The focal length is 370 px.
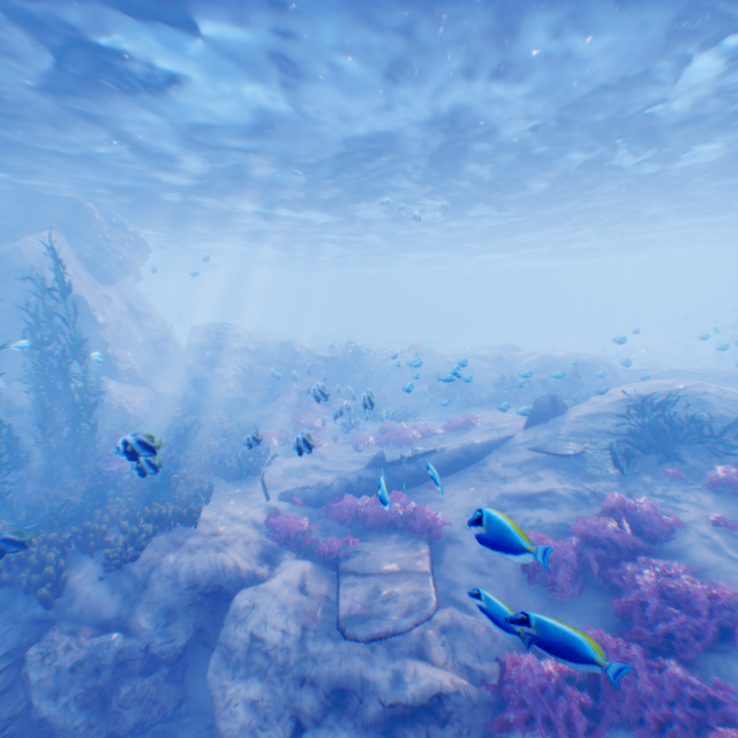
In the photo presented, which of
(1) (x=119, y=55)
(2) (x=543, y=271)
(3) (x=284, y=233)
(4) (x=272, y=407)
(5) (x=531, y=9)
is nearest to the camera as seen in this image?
(5) (x=531, y=9)

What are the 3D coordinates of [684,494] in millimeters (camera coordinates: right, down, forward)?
(7385, 2930, 8641)

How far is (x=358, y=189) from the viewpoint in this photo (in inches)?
807

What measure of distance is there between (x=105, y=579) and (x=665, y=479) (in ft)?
44.3

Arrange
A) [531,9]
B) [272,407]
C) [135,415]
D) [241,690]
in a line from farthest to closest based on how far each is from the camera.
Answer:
[272,407]
[135,415]
[531,9]
[241,690]

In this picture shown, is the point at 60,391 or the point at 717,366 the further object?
the point at 717,366

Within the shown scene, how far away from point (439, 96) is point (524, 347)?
153 ft

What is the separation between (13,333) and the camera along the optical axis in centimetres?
1847

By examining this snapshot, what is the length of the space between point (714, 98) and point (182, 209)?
2554 cm

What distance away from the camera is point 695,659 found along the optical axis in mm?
5734

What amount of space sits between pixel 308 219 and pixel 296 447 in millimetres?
23285

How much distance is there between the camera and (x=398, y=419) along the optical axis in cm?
1939

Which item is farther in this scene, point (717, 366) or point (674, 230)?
point (674, 230)

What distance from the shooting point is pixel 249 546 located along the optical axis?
30.8 feet

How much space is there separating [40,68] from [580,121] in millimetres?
17144

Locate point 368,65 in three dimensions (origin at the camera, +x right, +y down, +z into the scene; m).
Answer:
(-0.02, -8.38, 10.17)

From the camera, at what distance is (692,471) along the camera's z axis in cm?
934

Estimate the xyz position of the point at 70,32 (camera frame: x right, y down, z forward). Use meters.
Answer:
(-6.99, -7.88, 8.65)

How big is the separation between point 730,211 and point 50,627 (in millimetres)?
44675

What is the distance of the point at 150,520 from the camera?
9.99m

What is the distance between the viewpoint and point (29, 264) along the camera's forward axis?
663 inches

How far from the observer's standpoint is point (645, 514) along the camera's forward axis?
26.0 feet
